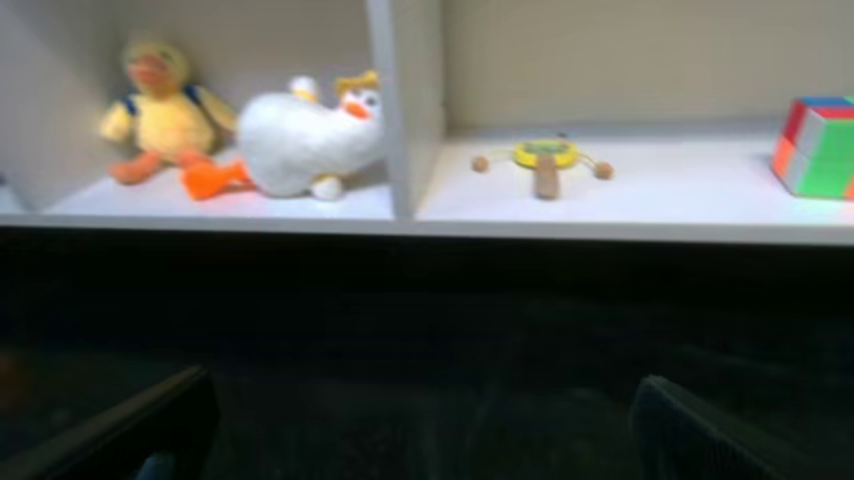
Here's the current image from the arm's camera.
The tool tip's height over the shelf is 0.06 metres.
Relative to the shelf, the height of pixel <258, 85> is 0.05 metres.
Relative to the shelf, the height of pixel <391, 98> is 0.08 metres.
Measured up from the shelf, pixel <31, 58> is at 0.11 metres.
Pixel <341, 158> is 0.03 metres above the shelf.
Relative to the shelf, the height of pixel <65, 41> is 0.11 metres.
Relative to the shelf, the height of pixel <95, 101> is 0.06 metres.
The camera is 0.14 metres above the shelf.
